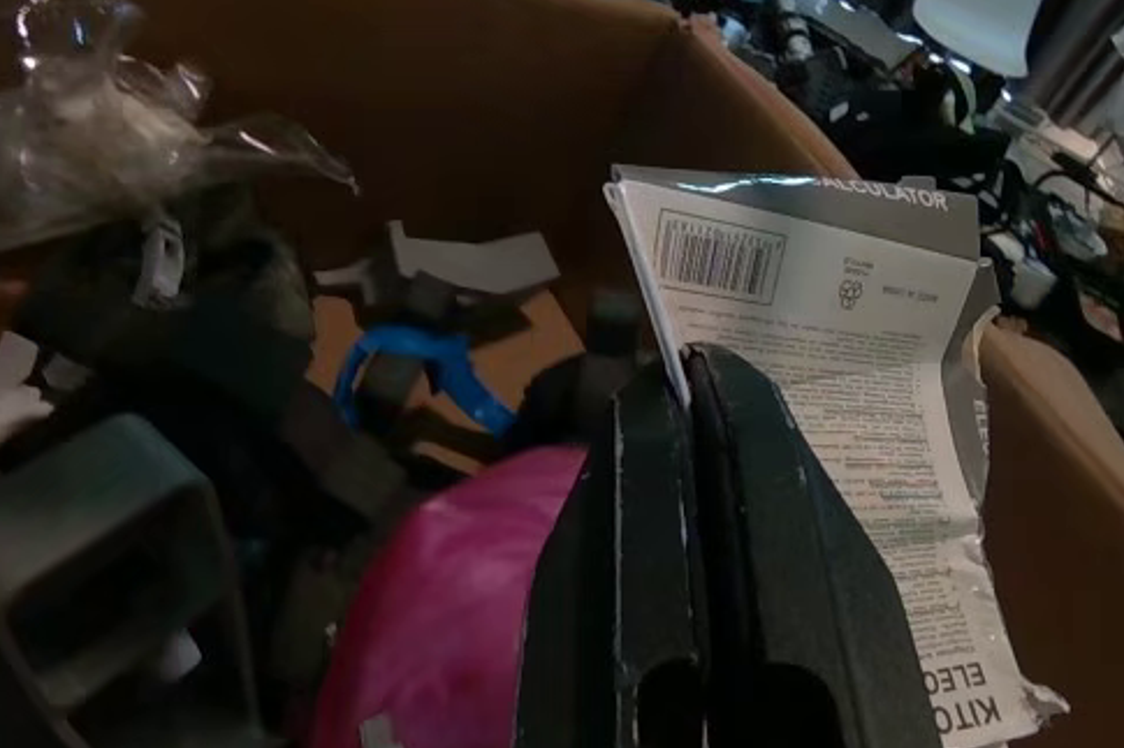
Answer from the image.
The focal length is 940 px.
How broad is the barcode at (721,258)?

Just about 10 mm.

